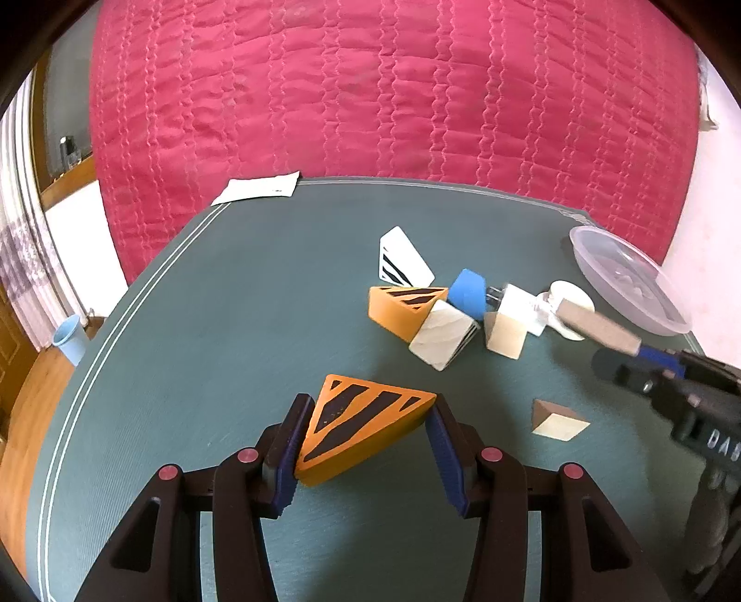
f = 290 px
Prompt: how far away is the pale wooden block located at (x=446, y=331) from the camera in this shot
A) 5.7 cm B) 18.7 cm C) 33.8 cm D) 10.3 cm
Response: B) 18.7 cm

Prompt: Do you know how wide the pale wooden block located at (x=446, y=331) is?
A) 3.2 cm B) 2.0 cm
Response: A) 3.2 cm

